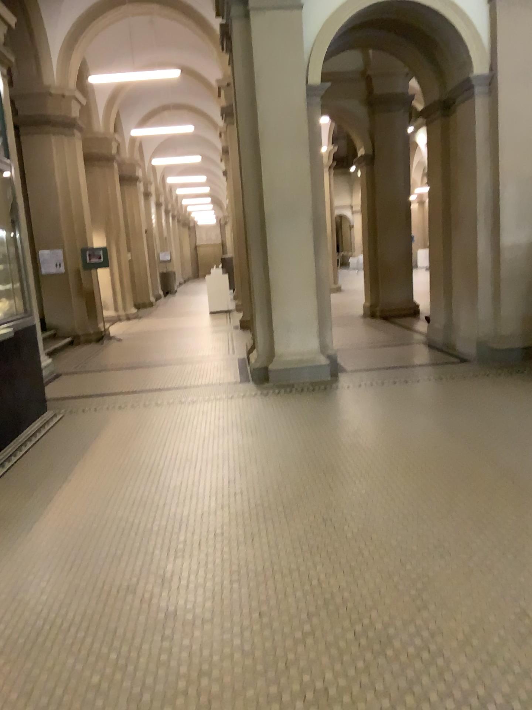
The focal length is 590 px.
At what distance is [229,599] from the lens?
2.53 m

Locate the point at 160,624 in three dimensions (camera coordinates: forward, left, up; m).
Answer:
(2.40, 0.43, -1.10)

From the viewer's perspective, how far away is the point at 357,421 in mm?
4934

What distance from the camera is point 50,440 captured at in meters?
4.91

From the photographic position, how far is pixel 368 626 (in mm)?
2285

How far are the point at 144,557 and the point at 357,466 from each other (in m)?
1.61

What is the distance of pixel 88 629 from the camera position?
7.86 ft

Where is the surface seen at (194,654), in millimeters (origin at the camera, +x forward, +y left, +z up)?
(2201, 272, -1121)

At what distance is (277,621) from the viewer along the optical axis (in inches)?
93.0

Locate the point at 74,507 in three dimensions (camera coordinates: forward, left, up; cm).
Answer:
(360, 117, -94)

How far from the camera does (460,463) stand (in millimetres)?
3896

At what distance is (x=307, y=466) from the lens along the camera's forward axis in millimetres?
4027

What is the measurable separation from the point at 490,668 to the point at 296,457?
2.28m

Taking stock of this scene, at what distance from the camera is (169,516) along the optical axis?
3.40m

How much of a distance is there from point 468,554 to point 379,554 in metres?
0.40

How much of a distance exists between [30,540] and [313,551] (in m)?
1.55
